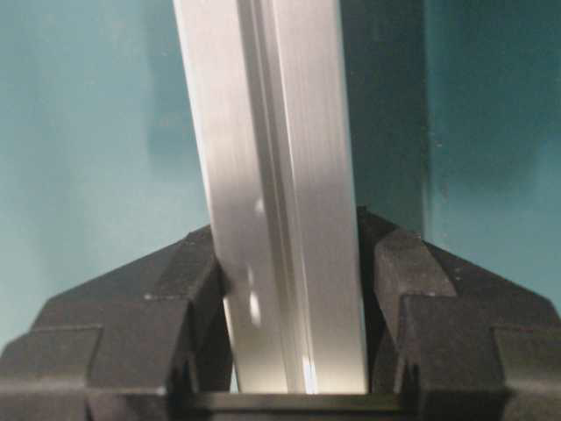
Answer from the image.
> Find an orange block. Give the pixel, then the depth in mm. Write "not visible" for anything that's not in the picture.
not visible
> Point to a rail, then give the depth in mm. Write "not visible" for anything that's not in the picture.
264,132, 109 millimetres
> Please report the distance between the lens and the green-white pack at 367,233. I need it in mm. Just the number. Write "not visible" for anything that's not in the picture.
not visible
